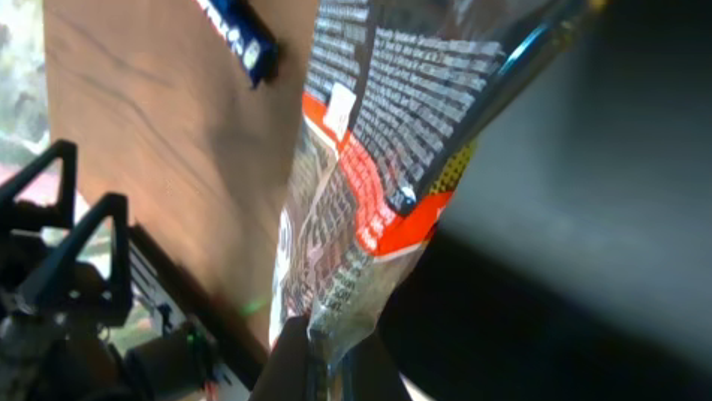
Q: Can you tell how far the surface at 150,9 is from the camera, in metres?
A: approximately 0.467m
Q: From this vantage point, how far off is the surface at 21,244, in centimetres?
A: approximately 32.6cm
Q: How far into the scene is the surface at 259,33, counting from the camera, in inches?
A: approximately 13.7in
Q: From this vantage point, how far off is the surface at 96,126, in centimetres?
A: approximately 63.5cm
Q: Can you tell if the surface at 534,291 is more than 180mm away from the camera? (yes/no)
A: yes
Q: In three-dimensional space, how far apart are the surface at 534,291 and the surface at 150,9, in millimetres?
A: approximately 437mm
